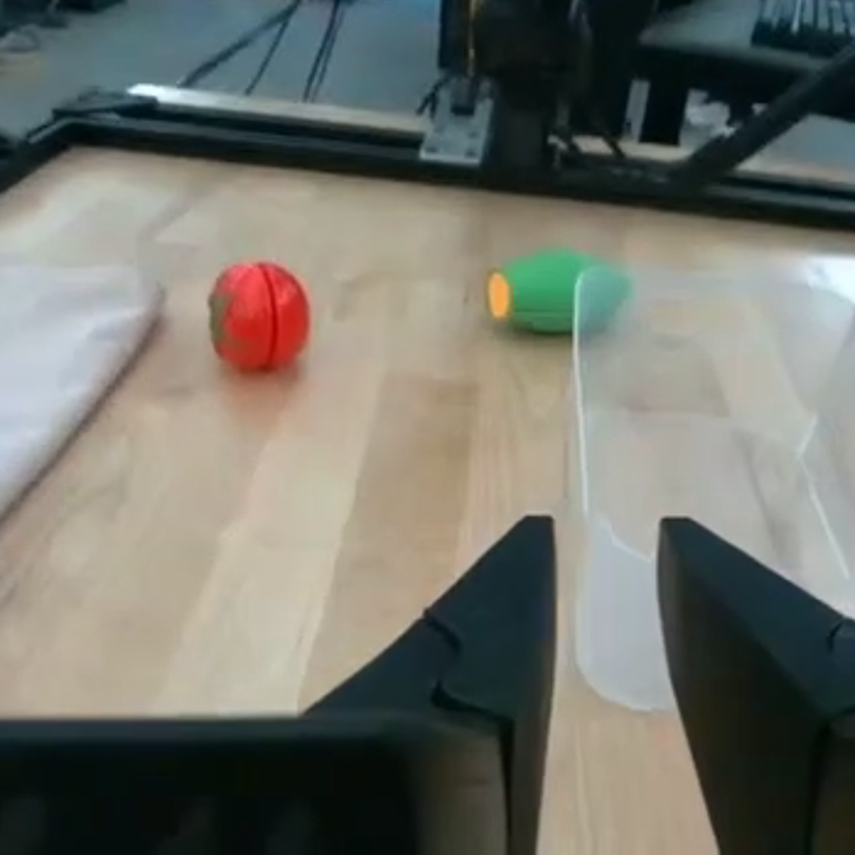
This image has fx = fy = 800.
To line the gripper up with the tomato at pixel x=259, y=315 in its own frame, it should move 14.8 cm to the left and 2.8 cm down.
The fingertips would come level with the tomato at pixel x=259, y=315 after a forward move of 28.5 cm.
